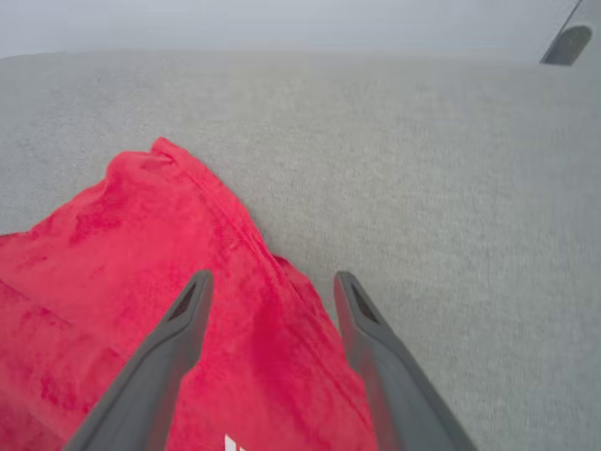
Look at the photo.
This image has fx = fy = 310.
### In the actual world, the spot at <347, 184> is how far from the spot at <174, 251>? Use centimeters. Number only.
15.2

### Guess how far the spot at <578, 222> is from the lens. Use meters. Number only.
0.250

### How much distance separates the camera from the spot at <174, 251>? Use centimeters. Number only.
23.4

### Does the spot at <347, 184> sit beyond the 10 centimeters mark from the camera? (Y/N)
Y

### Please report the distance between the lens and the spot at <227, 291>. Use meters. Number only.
0.215

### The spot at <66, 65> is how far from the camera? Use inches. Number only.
15.5

